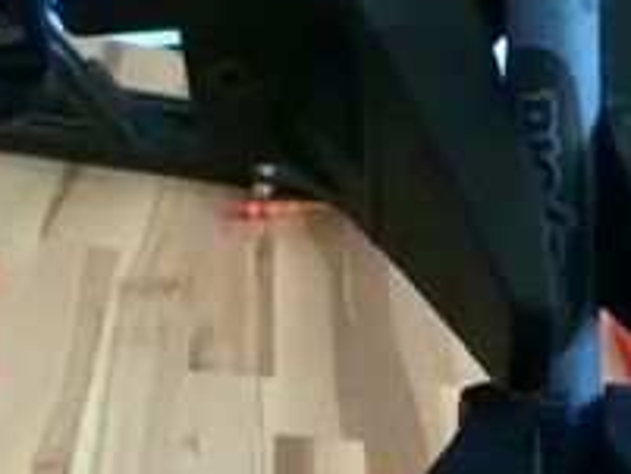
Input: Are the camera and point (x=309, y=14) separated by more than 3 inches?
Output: yes
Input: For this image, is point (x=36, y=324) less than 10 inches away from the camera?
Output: no
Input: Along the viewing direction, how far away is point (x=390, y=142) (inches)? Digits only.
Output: 4.3
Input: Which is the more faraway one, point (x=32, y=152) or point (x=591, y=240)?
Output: point (x=32, y=152)
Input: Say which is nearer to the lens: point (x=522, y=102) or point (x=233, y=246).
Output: point (x=522, y=102)
